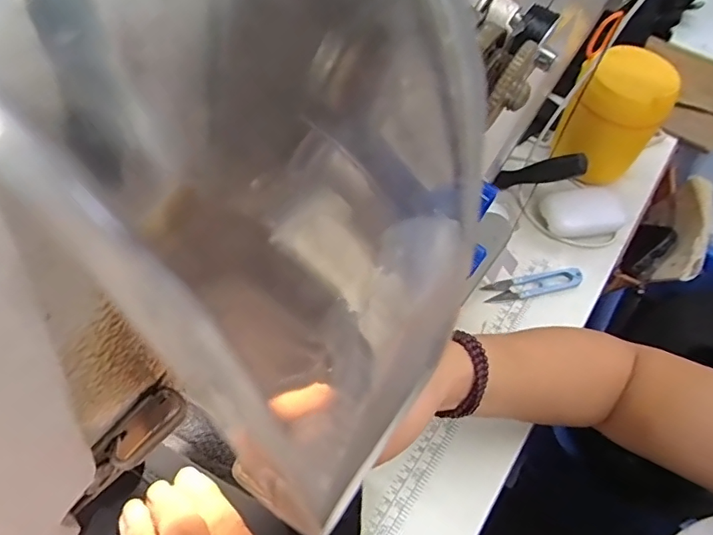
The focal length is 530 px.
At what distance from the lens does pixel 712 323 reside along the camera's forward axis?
566 millimetres

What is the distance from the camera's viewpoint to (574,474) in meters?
0.539

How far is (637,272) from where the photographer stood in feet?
1.926

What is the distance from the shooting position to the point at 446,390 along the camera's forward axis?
27.3cm

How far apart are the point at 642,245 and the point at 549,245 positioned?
169mm

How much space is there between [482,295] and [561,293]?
78mm

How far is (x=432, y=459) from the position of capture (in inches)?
16.62

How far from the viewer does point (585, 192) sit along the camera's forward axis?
556 mm

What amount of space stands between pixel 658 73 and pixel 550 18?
1.507ft

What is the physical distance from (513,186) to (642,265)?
17.1 centimetres

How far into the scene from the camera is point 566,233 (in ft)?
1.801

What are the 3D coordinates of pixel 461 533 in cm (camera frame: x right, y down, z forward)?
(7.8, 19.8, 39.2)

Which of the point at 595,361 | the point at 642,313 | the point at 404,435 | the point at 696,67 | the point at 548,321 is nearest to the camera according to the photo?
the point at 404,435

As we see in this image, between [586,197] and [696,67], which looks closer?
[586,197]

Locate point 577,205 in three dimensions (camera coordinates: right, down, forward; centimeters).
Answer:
(23.0, -6.4, 54.8)

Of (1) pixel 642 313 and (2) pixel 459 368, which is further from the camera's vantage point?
(1) pixel 642 313

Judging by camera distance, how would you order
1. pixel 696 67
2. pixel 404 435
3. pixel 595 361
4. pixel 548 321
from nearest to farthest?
pixel 404 435, pixel 595 361, pixel 548 321, pixel 696 67

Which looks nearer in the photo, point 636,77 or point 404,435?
point 404,435

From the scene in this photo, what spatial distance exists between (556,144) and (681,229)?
0.169 meters

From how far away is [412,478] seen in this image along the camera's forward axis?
1.365ft

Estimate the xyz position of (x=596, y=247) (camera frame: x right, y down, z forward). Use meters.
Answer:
(0.251, -0.021, 0.551)

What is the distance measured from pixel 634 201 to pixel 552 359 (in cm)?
31.5

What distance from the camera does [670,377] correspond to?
1.173 feet
